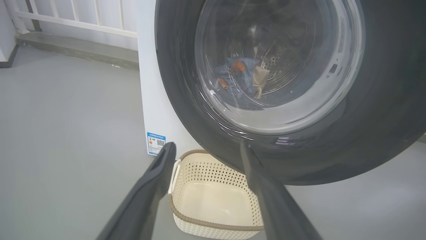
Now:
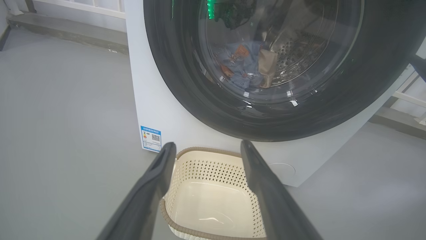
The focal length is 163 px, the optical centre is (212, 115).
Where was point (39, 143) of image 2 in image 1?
[51, 152]
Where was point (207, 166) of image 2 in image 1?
[208, 167]
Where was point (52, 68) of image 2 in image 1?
[59, 83]
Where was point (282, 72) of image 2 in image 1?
[273, 81]
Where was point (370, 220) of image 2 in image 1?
[361, 214]
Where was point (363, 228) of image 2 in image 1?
[354, 220]
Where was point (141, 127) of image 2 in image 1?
[148, 133]
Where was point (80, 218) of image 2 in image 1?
[93, 218]
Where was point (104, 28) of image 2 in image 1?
[106, 44]
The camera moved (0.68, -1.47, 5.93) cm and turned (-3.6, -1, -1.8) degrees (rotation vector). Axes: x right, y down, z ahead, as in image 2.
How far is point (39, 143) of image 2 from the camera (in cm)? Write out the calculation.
In image 1: (51, 152)
Lens distortion: too large to triangulate
Depth ≈ 50.6 cm
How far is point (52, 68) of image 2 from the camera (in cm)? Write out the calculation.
In image 1: (59, 83)
Lens distortion: too large to triangulate
Depth ≈ 76.4 cm
